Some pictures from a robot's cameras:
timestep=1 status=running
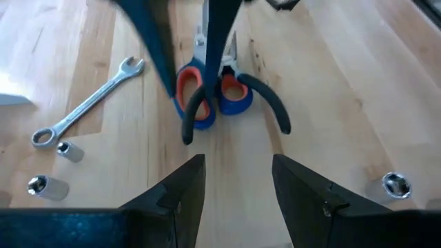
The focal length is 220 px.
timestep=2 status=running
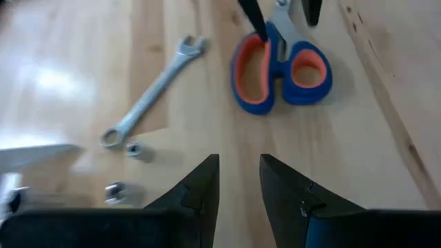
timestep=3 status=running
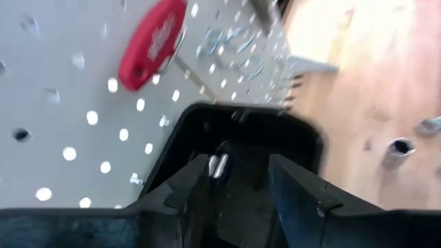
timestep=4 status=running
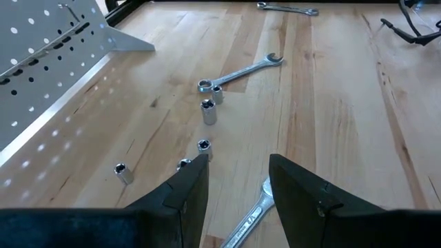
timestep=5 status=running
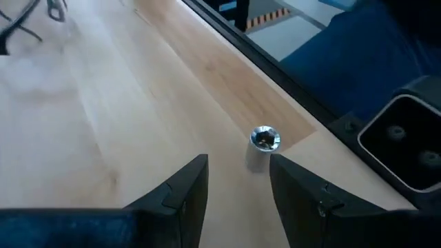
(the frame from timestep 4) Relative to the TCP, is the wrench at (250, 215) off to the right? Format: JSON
{"estimate": true}
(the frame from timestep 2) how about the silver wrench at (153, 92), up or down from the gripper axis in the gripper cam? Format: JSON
{"estimate": "up"}
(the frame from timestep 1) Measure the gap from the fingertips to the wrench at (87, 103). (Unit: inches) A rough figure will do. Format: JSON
{"estimate_in": 8}
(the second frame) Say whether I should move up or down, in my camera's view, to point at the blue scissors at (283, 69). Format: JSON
{"estimate": "up"}
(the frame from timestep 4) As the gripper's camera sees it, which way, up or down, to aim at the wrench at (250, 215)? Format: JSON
{"estimate": "down"}
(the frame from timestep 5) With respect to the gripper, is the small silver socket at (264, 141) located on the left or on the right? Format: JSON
{"estimate": "right"}
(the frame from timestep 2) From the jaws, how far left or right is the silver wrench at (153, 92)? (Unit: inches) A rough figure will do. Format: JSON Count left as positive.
{"left_in": 3}
